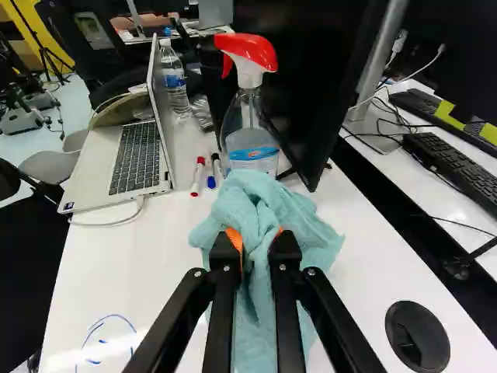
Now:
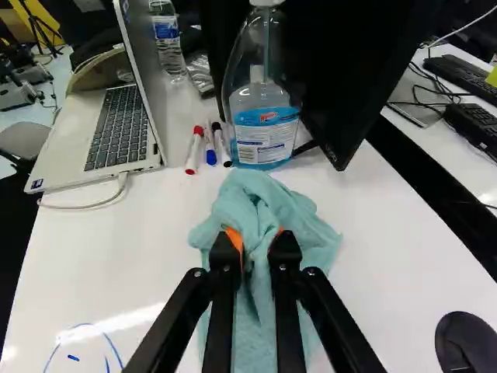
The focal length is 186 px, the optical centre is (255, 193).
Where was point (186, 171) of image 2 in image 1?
[191, 194]
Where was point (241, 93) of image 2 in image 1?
[234, 136]
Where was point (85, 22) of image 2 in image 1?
[99, 62]
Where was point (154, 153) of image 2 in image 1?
[166, 179]
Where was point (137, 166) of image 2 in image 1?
[151, 190]
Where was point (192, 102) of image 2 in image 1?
[195, 135]
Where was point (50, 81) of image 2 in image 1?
[58, 108]
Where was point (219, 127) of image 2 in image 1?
[217, 157]
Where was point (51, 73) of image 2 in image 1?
[59, 100]
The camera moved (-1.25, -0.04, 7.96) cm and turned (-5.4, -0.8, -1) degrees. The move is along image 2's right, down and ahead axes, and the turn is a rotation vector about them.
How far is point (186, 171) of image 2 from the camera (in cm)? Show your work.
Same point in image 1: (191, 194)
Lens distortion: small
Corrected for the turn = (191, 194) rotated by (5.4, 0.8, 1) degrees = (194, 175)
Disparity in x = 194 - 186 = 8 px, too small to triangulate
Depth by eye ≈ 32.0 cm
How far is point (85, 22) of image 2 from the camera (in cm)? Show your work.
Same point in image 1: (99, 62)
Lens distortion: too large to triangulate
Depth by eye ≈ 78.6 cm
